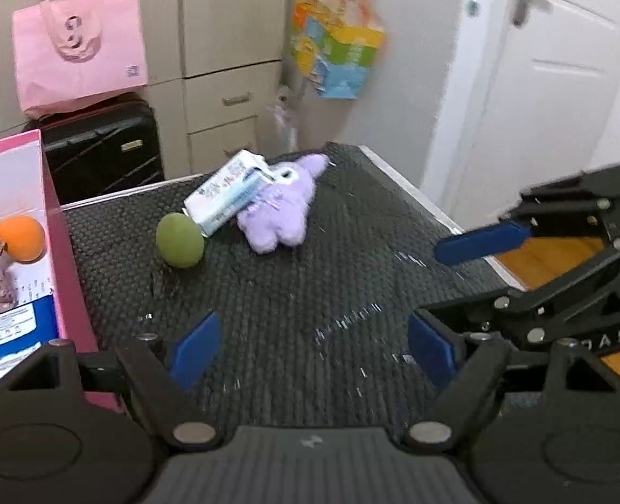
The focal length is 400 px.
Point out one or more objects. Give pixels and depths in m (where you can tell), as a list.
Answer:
- pink box (60,233)
- white door (540,40): 0.770 m
- green soft ball (179,240): 0.312 m
- table (305,299): 0.320 m
- purple plush toy (281,212): 0.345 m
- pink bag (82,46): 0.721 m

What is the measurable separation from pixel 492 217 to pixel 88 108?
1.190 m

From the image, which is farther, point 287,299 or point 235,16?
point 235,16

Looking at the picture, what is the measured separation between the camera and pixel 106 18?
2.389 ft

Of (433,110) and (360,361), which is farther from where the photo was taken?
(433,110)

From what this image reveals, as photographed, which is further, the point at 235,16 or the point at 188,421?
the point at 235,16

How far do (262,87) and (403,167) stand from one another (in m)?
0.601

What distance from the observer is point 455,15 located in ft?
2.141

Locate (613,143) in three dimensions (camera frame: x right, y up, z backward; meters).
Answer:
(1.191, 0.398, -1.199)

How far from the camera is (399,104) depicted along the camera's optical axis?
87.8 cm

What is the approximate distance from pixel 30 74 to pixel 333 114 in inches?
32.49

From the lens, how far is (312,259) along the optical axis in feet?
1.158

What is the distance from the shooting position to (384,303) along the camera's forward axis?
1.061 feet

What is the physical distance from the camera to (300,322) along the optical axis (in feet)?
0.995

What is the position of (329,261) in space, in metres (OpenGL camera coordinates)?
(0.017, -0.008, -0.353)

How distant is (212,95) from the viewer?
3.807 ft

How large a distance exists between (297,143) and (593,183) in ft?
3.933

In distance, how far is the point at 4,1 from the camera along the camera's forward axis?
1.954 feet
